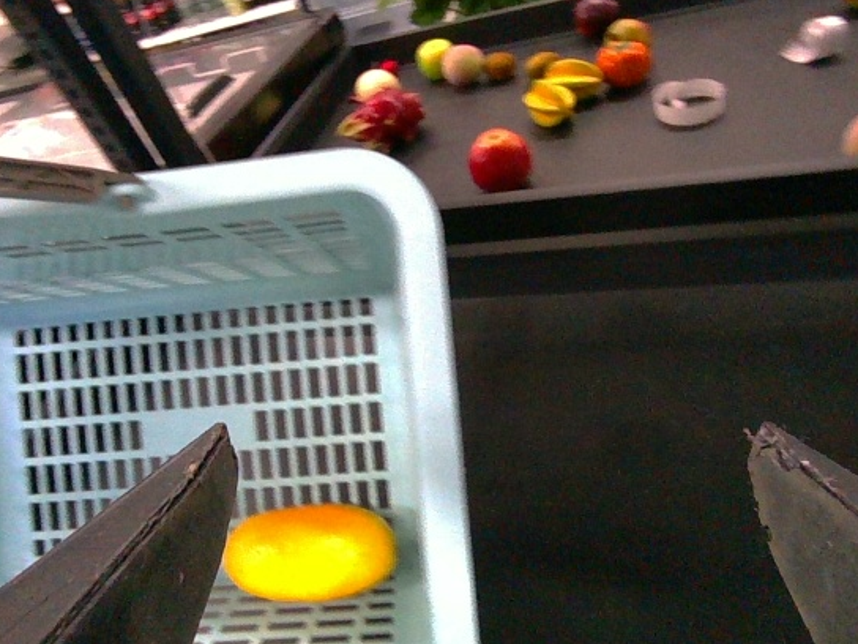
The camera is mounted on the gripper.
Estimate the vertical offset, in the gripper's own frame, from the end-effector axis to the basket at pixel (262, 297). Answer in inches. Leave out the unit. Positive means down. 5.9
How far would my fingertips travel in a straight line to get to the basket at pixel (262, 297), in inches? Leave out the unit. 14.2
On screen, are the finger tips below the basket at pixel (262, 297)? yes
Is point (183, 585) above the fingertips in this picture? no
